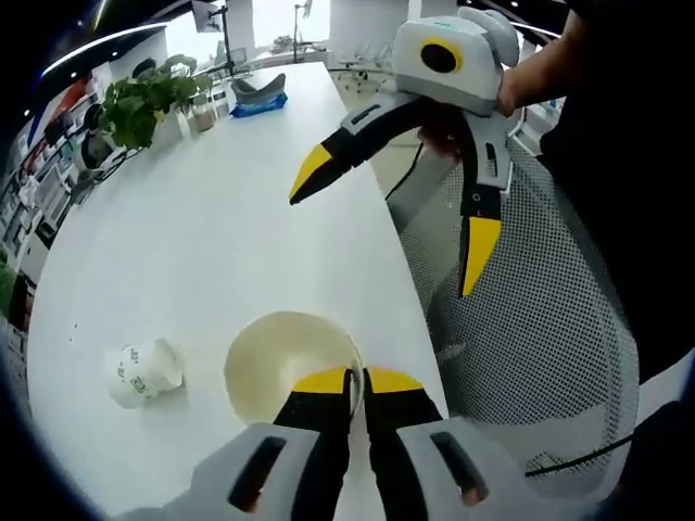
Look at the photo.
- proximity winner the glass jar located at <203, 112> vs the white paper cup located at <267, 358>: the white paper cup
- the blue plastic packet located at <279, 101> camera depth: 54.6 cm
